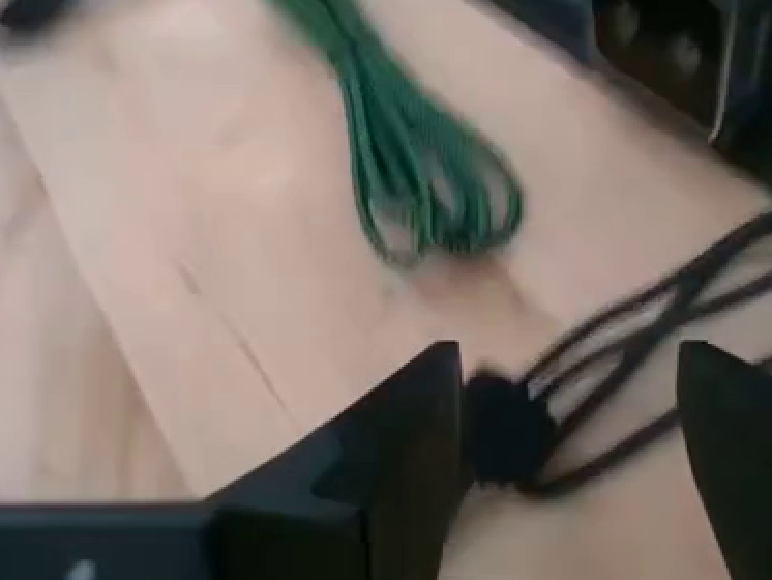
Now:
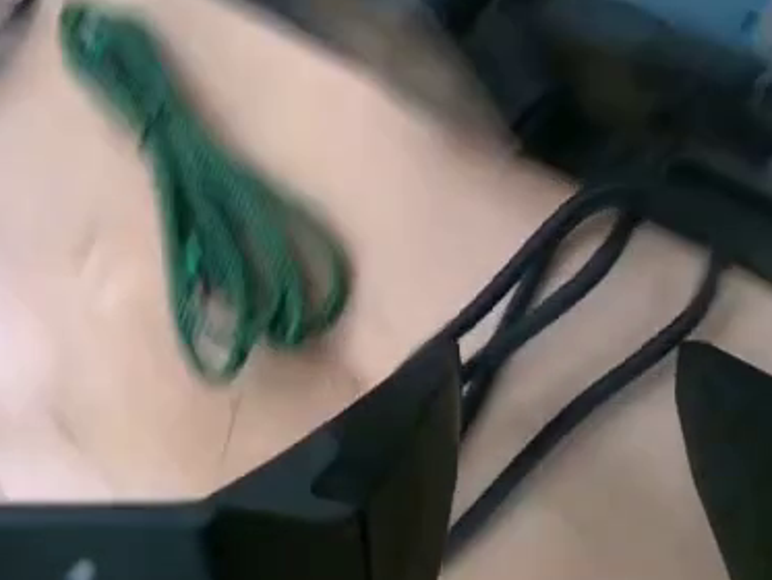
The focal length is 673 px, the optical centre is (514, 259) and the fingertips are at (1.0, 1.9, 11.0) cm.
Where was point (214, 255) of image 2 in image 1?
[398, 164]
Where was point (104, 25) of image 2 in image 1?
out of view
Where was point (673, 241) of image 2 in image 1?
out of view
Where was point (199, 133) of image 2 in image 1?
[387, 62]
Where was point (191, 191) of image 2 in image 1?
[378, 108]
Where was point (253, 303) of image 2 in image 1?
[438, 209]
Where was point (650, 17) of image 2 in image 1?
out of view
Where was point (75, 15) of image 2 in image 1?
out of view
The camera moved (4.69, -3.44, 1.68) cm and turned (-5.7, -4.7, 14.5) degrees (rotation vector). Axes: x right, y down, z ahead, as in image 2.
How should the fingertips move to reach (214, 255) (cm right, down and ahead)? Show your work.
In image 1: (398, 164)
Lens distortion: small
With the camera's turn undone = (398, 164) rotated by (5.7, 4.7, -14.5) degrees = (424, 122)
Disparity in x = 424 - 214 = 210 px
Pixels from centre = 424 - 514 = -90 px
Depth = (focal length × move right - pixels from centre × move ahead) / disparity = (673 × 4.69 - (-90) × 1.68) / 210 = (3156.37 - (-151.2)) / 210 = 3307.57 / 210 = 15.8 cm
Right of the camera = (x - centre x) × depth / focal length = (214 - 514) × 15.8 / 673 = -7.0 cm
Down from the camera = (y - centre y) × depth / focal length = (255 - 259) × 15.8 / 673 = -0.1 cm
From the fingertips = (right, down, depth) - fingertips = (-7.0, -0.1, 15.8) - (1.0, 1.9, 11.0) = (-8.0, -2.0, 4.8) cm
Would the fingertips close on that exact spot? no
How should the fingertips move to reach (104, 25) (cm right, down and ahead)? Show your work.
In image 1: out of view, so can't triangulate
Estimated depth ≈ 20.9 cm
Right of the camera ≈ -12.9 cm
Down from the camera ≈ -7.3 cm
From the fingertips = (right, down, depth) - fingertips = (-12.9, -7.3, 20.9) - (1.0, 1.9, 11.0) = (-13.9, -9.2, 9.9) cm
Would the fingertips close on that exact spot? no
